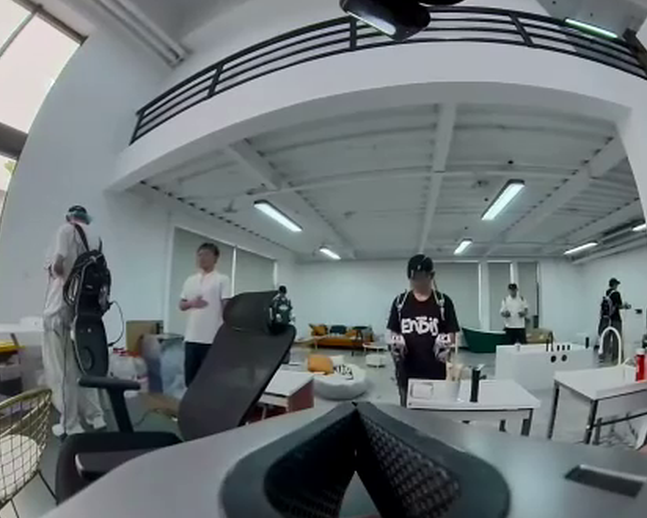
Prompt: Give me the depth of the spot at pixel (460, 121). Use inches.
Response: Maybe 76.0 in.

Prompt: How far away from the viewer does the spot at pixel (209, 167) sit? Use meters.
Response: Estimated at 2.909 m.

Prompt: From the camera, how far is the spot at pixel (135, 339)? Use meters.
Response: I'd say 2.620 m.

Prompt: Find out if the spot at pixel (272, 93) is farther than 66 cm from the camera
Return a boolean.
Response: True

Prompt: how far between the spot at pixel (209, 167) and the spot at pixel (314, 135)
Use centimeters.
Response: Looks like 146.3 cm.

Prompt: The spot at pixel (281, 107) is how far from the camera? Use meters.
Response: 1.667 m.

